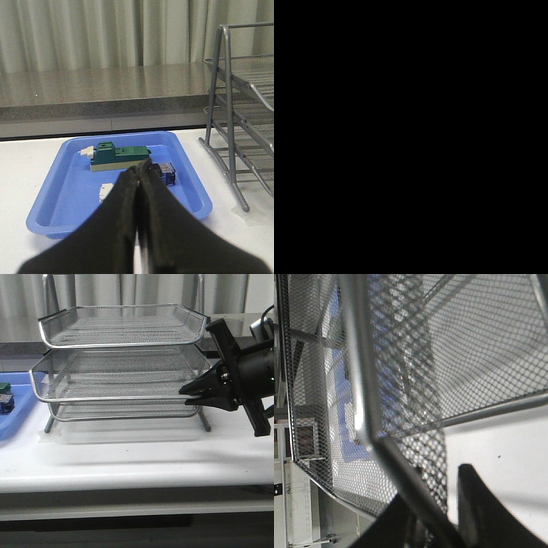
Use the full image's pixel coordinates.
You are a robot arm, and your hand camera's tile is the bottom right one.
- How far back from the lens is the surface at x=478, y=464 (centimetres)? Just the number.
= 25.5
- Tell me the distance from the viewpoint to the surface at x=453, y=543. (Unit: centimetres) Just the number.
= 8.2
- the depth at the surface at x=389, y=296 (centimetres)? Just the number.
= 7.6
- In three-dimensional space, how far apart are the surface at x=383, y=467 and the surface at x=453, y=543 (centimetres)? Just the number.
= 2.9
- distance the surface at x=406, y=346 and the surface at x=478, y=464
(Unit: centimetres) Just the number.
= 19.0
- Estimate the true distance between the surface at x=389, y=296 and the surface at x=418, y=495. (Unit: centimetres) Just the number.
= 4.6
